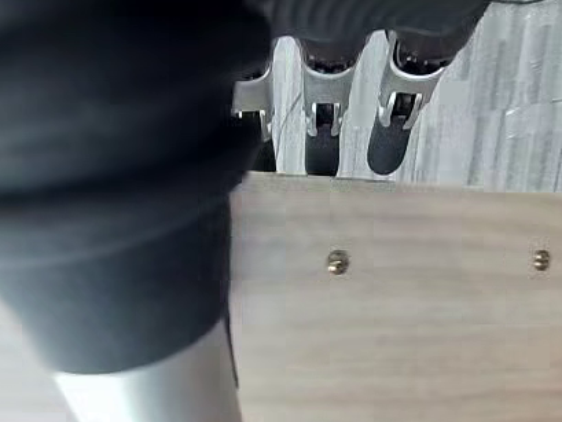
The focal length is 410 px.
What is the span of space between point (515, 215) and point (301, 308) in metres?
0.094

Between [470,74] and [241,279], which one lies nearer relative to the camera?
[241,279]

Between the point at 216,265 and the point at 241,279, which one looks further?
the point at 241,279

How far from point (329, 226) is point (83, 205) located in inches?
3.28

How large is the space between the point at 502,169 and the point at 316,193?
0.930 meters

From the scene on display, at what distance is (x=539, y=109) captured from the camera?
2.836 feet

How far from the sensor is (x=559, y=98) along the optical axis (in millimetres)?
828

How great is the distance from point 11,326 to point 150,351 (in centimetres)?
6.1

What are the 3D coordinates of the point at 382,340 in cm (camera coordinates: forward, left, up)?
(13.9, -3.5, -4.4)

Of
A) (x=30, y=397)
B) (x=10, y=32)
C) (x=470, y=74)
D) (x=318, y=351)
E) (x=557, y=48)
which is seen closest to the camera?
(x=10, y=32)

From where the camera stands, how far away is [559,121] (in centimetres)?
82.4

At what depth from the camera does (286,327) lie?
125mm

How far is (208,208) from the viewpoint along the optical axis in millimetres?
67

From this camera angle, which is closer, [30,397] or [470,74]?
[30,397]

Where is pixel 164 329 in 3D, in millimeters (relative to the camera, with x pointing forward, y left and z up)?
(67, 20, -20)

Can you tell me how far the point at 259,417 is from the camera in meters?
0.123

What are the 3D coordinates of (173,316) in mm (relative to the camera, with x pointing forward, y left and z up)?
(68, 18, -18)

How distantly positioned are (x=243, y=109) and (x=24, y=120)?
9.3 centimetres

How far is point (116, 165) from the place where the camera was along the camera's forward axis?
5.4 cm

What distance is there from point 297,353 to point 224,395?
49 mm

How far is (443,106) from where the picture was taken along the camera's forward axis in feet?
3.603

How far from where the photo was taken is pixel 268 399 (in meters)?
0.124

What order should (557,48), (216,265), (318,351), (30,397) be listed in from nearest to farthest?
(216,265), (30,397), (318,351), (557,48)
